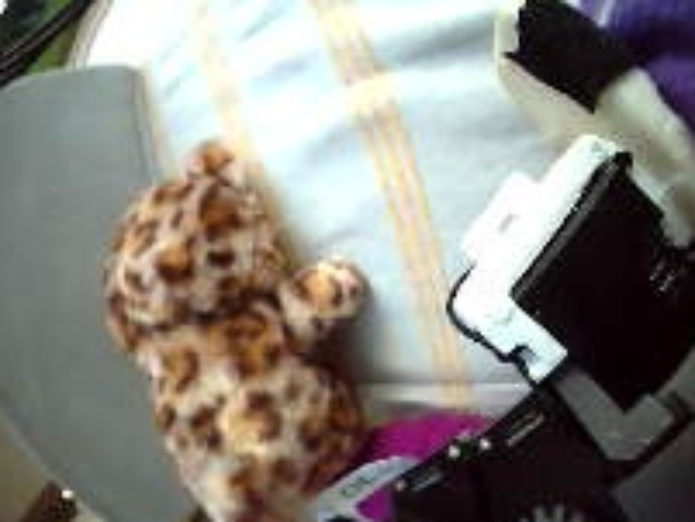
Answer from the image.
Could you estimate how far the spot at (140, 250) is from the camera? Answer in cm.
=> 7.5 cm
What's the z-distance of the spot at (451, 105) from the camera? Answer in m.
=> 0.071 m
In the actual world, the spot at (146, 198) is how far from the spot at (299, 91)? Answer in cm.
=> 6.9 cm
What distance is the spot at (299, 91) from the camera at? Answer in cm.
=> 9.1 cm
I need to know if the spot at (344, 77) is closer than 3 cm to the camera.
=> no
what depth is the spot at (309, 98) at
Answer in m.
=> 0.090 m
